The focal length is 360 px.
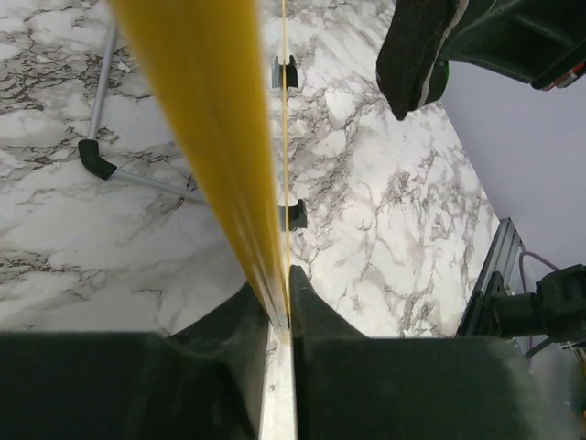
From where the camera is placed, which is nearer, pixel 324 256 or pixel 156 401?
pixel 156 401

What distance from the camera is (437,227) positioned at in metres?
0.529

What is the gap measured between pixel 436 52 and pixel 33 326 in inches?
8.83

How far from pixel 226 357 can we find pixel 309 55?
1.398ft

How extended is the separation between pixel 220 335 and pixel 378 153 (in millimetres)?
434

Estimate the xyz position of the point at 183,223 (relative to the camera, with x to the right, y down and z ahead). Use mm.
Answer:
(-77, -1, 245)

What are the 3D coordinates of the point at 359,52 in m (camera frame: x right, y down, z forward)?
(0.095, -0.254, 0.529)

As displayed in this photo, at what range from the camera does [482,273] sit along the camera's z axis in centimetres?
59.8

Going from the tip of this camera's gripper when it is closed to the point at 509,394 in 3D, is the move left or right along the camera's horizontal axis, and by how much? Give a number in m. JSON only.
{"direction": "right", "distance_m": 0.025}

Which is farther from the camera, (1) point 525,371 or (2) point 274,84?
(2) point 274,84

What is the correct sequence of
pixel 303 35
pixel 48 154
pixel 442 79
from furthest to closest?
1. pixel 303 35
2. pixel 48 154
3. pixel 442 79

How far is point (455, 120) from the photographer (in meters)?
0.749

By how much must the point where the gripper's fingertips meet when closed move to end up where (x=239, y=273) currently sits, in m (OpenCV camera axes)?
(-0.035, 0.017, 0.115)

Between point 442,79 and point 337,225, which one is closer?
point 442,79

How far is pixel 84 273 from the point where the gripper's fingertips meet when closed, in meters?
0.118

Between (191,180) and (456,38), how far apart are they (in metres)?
0.187

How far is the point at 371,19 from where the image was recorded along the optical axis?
1.976ft

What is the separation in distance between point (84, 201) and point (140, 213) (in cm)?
3.2

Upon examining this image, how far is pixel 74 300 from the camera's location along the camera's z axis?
0.615 feet

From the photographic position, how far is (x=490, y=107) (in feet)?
2.320

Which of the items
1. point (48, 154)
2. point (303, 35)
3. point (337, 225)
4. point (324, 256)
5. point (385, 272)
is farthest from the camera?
point (303, 35)

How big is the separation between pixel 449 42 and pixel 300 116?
23.6cm

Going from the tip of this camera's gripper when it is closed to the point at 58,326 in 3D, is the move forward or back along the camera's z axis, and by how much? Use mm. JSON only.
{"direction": "forward", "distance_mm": 30}

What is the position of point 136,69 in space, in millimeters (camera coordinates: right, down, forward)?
(-114, -111, 255)

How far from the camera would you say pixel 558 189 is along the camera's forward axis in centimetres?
70.5

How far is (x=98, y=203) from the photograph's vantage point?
0.210m

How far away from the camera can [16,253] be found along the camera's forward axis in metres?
0.176
